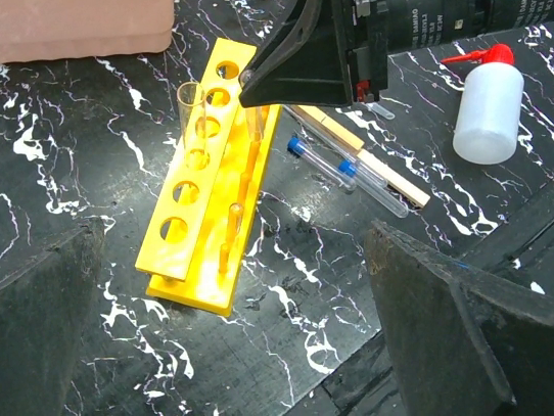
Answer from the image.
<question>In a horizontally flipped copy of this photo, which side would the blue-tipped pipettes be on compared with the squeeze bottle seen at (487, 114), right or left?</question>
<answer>right</answer>
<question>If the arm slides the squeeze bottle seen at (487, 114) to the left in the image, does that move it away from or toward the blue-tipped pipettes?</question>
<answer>toward</answer>
